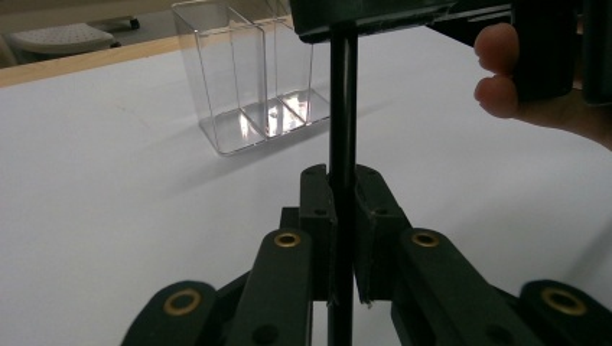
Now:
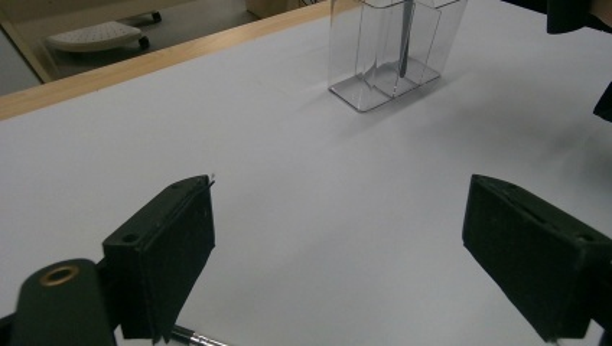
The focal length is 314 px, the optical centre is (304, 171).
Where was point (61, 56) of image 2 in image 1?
[25, 56]
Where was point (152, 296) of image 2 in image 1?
on the gripper
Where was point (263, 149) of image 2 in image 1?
[78, 196]
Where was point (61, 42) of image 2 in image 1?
[24, 41]
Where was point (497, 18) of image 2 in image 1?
[430, 51]
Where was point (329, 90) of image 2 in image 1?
[199, 124]
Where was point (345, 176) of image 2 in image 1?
[159, 241]
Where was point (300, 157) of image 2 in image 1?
[117, 211]
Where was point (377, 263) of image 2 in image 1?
out of view
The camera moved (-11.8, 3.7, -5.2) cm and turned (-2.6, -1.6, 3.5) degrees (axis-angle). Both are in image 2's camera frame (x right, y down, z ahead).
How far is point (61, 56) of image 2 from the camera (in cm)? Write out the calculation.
Match in image 1: (25, 56)
Lens distortion: small
Corrected for the turn = (25, 56) rotated by (2.6, 1.6, -3.5) degrees = (29, 60)
Disparity in x = 29 − 61 = -32 px
Pixels from centre = 29 − 304 = -275 px
Depth = (focal length × move right − pixels from centre × move ahead) / disparity = (314 × (-11.8) − (-275) × (-5.2)) / (-32) = (-3705.2 − 1430) / (-32) = -5135.2 / (-32) = 160.5 cm
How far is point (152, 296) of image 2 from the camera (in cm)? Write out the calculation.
Match in image 1: it moves with the camera, so can't triangulate
Estimated depth ≈ 6.4 cm
